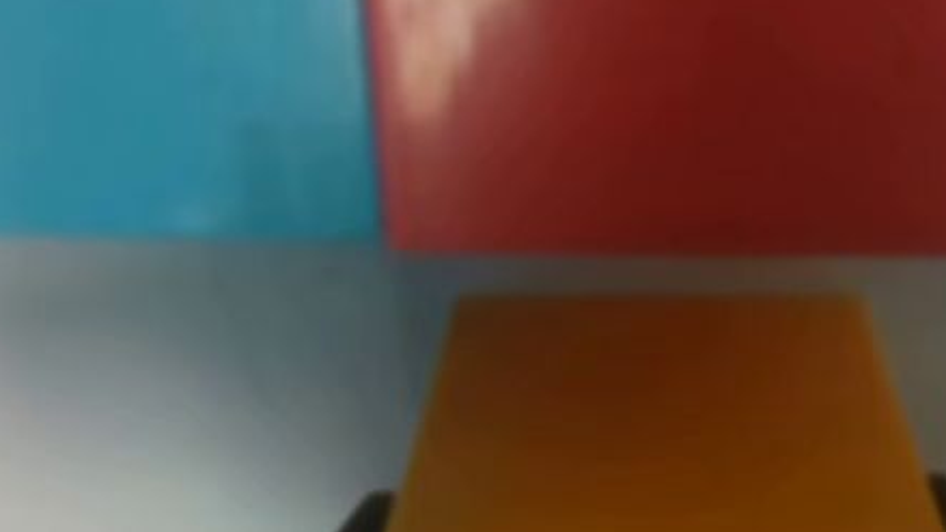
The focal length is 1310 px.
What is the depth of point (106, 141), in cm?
8.1
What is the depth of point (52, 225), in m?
0.083
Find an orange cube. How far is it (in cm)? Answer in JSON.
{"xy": [664, 526], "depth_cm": 9.4}
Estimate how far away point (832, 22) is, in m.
0.075
